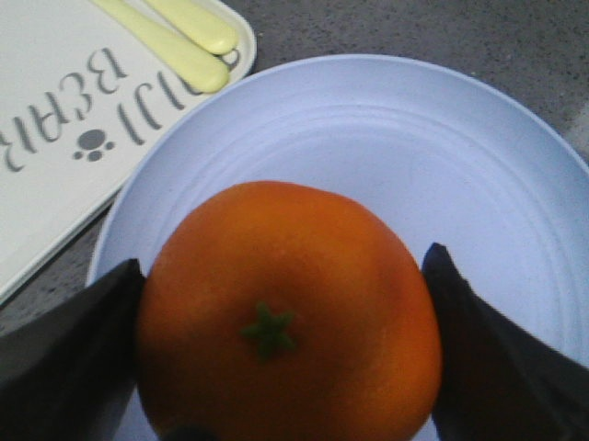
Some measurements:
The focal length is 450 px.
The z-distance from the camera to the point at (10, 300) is 209 mm.
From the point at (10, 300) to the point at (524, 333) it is 216 mm.
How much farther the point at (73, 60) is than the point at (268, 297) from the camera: 179 mm.
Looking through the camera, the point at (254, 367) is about 80 mm away.
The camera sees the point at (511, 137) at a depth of 217 mm.
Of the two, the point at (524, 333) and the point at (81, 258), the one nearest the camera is the point at (524, 333).
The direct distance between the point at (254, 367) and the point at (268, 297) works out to 12 mm.
